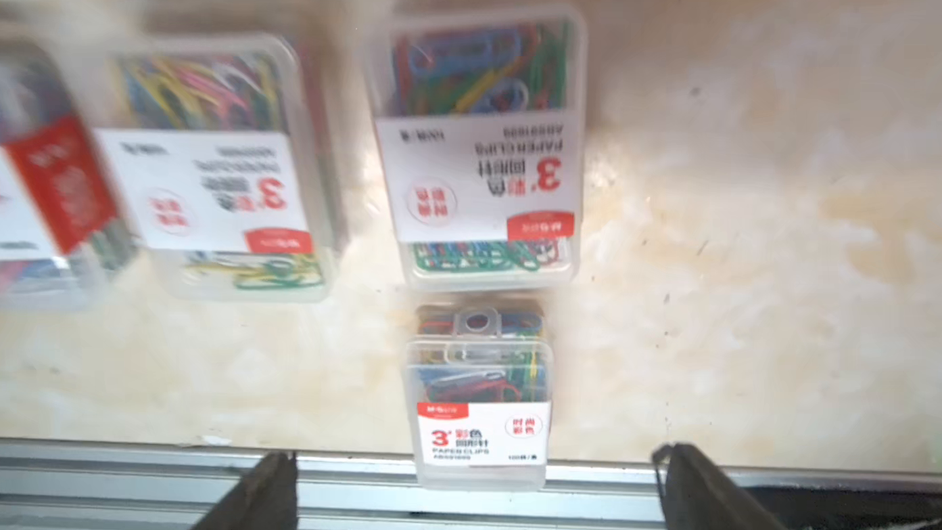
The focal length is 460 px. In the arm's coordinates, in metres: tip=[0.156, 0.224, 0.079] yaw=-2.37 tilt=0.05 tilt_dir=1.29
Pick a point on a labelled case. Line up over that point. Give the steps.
Labelled case: pixel (478, 357)
Where the gripper would land: (487, 276)
Offset right in the image ≈ -0.002 m
Offset up in the image ≈ -0.021 m
Image right, in the arm's axes = (cos(yaw), sin(yaw)) = (cos(-2.37), sin(-2.37)) = (-0.717, -0.697)
Image up, in the arm's axes = (-sin(yaw), cos(yaw)) = (0.697, -0.717)
Move = offset right × image right + offset up × image up = -0.002 × (-0.717, -0.697) + (-0.021) × (0.697, -0.717) = (-0.013, 0.016) m
Target = tip + move = (0.156, 0.224) + (-0.013, 0.016) = (0.143, 0.240) m
Distance to move = √((-0.013)² + 0.016²) = 0.021 m
Lined up already (within 0.02 m)? 0.021 ≥ 0.02, so no
